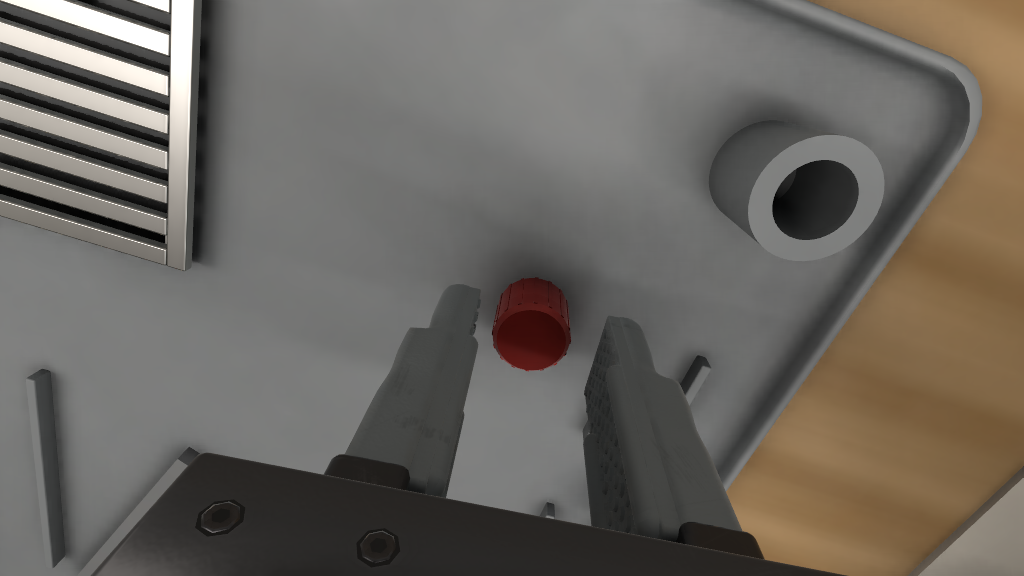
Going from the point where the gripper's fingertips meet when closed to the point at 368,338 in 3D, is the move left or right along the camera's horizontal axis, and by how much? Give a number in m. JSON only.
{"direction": "left", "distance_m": 0.064}

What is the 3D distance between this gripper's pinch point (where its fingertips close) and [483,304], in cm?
4.0

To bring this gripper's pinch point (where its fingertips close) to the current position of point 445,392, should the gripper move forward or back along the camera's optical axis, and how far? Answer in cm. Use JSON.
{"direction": "back", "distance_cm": 5.3}

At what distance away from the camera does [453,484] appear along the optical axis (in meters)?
0.23

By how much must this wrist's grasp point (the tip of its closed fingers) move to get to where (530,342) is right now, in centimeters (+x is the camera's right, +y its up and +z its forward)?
(-0.1, -0.2, 1.3)

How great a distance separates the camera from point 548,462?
21.6 cm

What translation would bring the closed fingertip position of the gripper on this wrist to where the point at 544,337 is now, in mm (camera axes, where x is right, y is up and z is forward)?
(4, 0, 12)

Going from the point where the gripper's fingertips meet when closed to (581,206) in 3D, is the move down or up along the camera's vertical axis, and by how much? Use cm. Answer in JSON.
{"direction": "up", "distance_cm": 4.4}

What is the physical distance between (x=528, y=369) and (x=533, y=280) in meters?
0.03

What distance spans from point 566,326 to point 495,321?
2.4cm

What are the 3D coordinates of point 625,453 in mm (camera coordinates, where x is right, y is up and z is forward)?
(22, -32, 96)

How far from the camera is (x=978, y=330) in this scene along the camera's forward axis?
0.18 m

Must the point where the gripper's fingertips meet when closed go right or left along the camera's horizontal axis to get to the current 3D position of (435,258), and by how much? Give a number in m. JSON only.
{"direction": "left", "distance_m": 0.035}

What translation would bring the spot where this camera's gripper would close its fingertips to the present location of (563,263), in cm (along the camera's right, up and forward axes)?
(1.1, 2.5, 2.5)

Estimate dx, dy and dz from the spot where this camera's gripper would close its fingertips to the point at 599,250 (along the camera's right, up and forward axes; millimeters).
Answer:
(24, 29, 23)

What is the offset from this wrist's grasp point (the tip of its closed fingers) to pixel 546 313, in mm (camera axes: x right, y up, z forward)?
(4, 8, 8)

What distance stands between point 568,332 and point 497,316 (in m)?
0.02

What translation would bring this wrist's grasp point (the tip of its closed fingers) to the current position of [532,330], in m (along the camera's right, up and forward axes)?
(0.000, 0.002, 0.011)

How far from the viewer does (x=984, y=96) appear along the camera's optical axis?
15.2 centimetres

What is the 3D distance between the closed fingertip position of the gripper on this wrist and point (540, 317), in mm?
11
